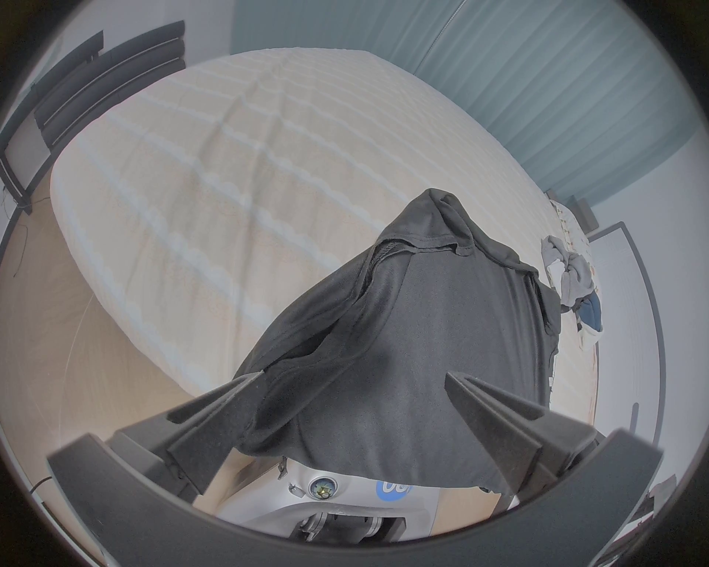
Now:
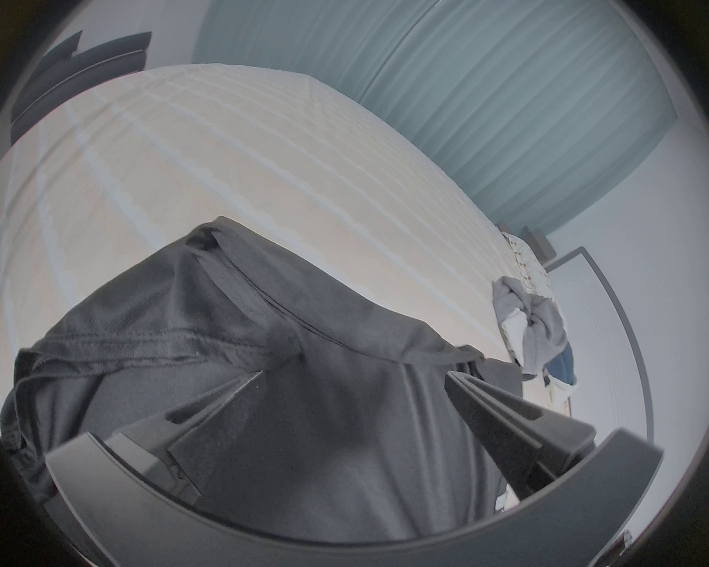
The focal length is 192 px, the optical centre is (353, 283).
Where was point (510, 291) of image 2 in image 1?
[553, 247]
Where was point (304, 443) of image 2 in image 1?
[482, 287]
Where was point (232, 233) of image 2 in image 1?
[457, 198]
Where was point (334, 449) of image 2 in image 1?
[489, 293]
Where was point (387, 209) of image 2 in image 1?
[481, 185]
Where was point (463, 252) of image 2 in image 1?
[522, 215]
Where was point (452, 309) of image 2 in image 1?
[519, 249]
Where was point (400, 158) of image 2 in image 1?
[471, 137]
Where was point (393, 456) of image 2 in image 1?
[506, 306]
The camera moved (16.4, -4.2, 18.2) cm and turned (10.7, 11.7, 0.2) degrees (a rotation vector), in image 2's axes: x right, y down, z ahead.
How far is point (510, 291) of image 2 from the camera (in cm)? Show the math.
Same point in image 1: (553, 247)
Lens distortion: too large to triangulate
Estimated depth ≈ 36.5 cm
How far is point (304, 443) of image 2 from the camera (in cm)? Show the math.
Same point in image 1: (482, 287)
Lens distortion: too large to triangulate
Estimated depth ≈ 9.4 cm
